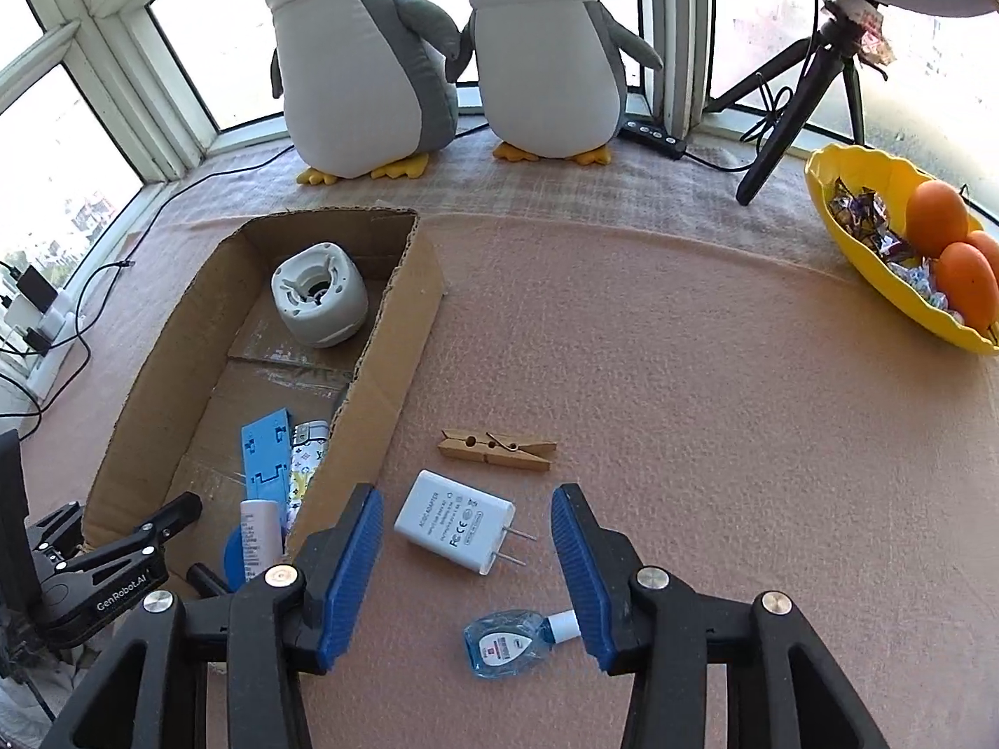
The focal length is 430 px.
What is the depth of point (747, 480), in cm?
18.6
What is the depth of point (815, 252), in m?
0.24
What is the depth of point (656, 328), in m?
0.24
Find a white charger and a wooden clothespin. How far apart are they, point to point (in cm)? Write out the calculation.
White charger: at (462, 523), depth: about 18.7 cm
Wooden clothespin: at (462, 444), depth: about 21.8 cm
Offset across the image: about 3.2 cm
Depth offset = 21.8 - 18.7 = 3.1 cm
Straight-line distance = sqrt(offset across the image^2 + depth offset^2) = sqrt(3.2^2 + 3.1^2) = 4.5 cm
